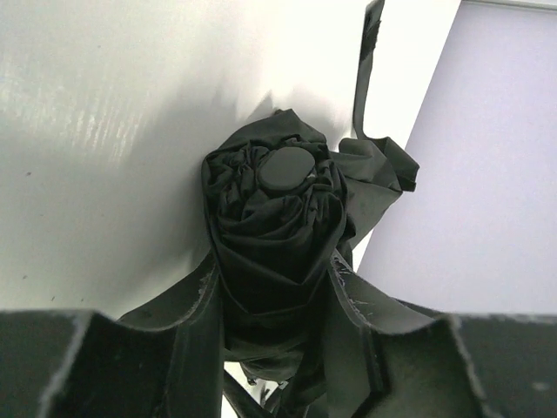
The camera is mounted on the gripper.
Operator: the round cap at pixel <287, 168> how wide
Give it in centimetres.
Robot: approx. 1.5 centimetres
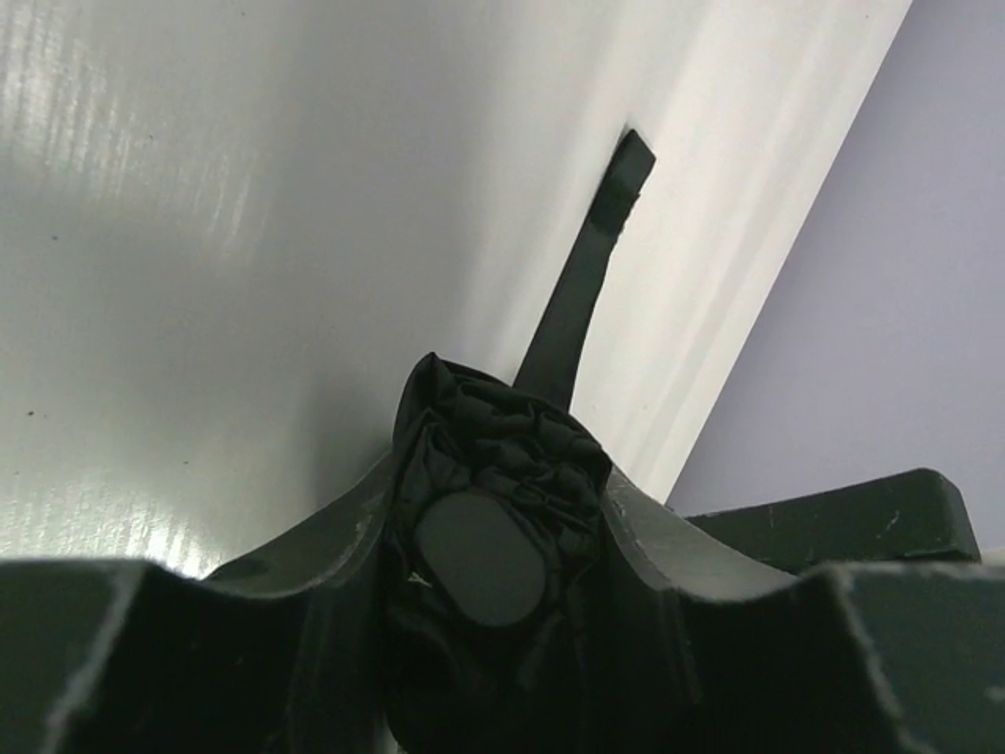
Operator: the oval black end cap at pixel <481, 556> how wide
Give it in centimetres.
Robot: approx. 1.5 centimetres
